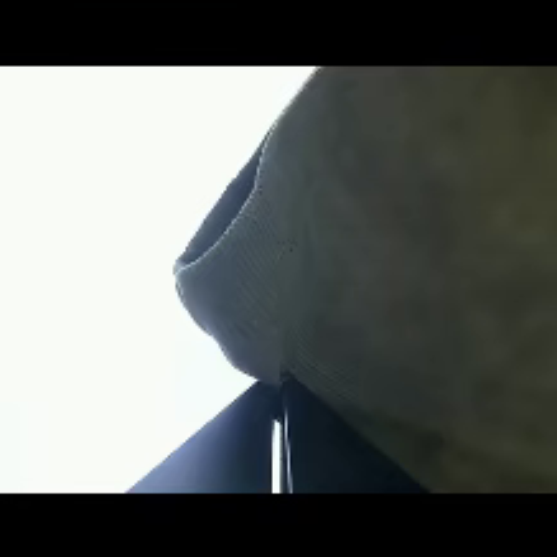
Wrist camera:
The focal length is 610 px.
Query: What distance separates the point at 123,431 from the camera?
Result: The distance between the lens and the point at 123,431 is 248mm.
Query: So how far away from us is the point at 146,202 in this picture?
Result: In camera coordinates, the point at 146,202 has a depth of 233mm.
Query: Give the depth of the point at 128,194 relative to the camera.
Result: Relative to the camera, the point at 128,194 sits at a depth of 233mm.
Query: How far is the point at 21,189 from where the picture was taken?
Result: Seen from the camera, the point at 21,189 lies at a depth of 228mm.
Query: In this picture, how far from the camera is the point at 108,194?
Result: From the viewpoint of this photo, the point at 108,194 is 232mm away.
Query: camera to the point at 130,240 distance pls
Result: Measured from the camera, the point at 130,240 is 236mm away.
